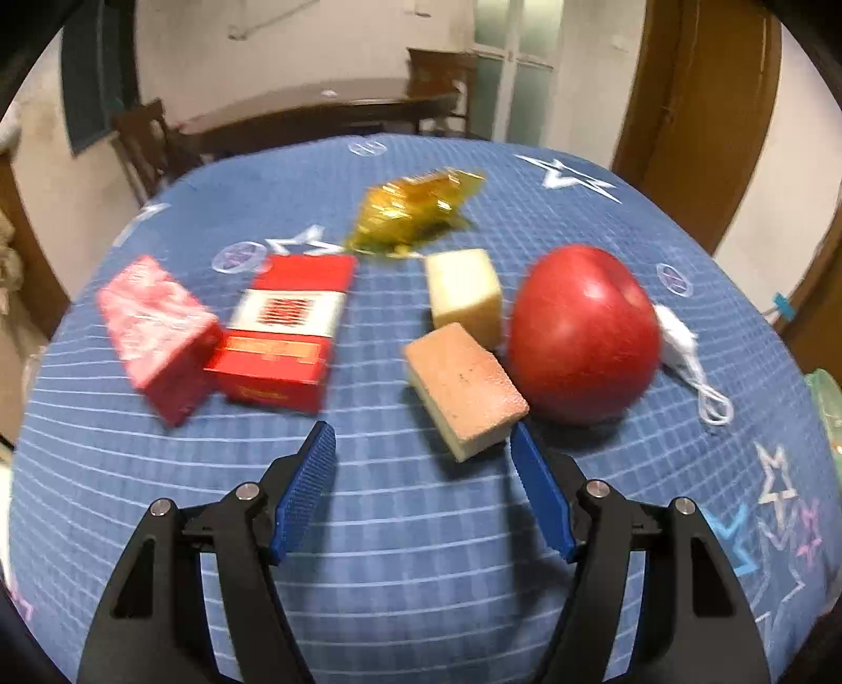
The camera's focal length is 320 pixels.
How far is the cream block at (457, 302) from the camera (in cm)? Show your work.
Real span ~ 3.1 cm
Opposite edges: (430, 307), (502, 296)
Span in the image = sqrt((502 - 430)**2 + (307 - 296)**2) = 73 px
Depth = focal length * real span / span in the image = 320 * 3.1 / 73 = 13.6 cm
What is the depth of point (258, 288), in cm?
14.9
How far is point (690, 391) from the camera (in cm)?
14.7
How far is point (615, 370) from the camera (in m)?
0.101
